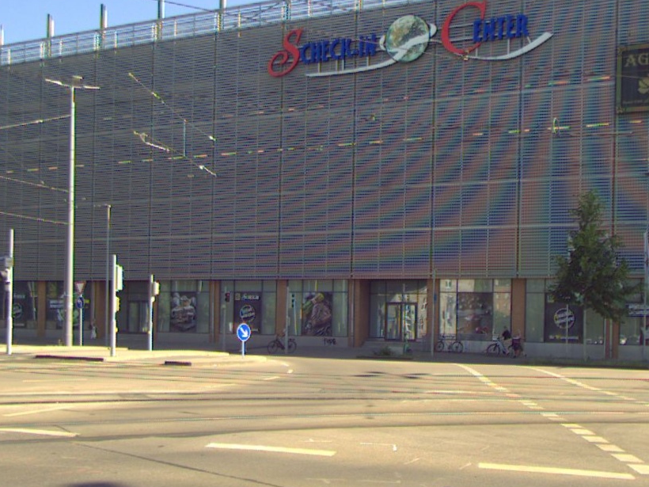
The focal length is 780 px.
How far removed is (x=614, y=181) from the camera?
46979mm

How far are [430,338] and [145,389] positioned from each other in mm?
34674

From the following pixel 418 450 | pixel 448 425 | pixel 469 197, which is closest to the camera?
pixel 418 450

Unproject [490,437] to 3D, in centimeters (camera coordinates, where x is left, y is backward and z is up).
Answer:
(-198, -925, -222)

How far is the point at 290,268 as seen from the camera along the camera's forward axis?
5371 cm

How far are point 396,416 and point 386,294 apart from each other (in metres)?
43.0

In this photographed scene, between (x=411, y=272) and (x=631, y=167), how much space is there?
49.0ft

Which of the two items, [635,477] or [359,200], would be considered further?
[359,200]

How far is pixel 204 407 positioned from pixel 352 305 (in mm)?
41236

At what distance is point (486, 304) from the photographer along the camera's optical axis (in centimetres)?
4936

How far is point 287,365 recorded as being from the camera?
2328 centimetres

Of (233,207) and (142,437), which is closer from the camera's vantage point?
(142,437)

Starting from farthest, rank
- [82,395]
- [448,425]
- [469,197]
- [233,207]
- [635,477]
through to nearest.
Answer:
1. [233,207]
2. [469,197]
3. [82,395]
4. [448,425]
5. [635,477]

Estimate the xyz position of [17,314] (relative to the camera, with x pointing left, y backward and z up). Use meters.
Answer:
(25.26, -62.68, -5.60)

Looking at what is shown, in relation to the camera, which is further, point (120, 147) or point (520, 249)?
point (120, 147)

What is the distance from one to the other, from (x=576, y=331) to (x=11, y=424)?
4280cm

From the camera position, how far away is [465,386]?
17255mm

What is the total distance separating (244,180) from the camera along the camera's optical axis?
5567 centimetres

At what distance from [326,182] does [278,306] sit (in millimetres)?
8831

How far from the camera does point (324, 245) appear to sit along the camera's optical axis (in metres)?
53.4

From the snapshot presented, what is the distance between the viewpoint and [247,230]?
55.3 meters

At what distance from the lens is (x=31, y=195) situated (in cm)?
6258

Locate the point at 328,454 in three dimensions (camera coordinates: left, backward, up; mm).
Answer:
(-37, -7925, -2098)
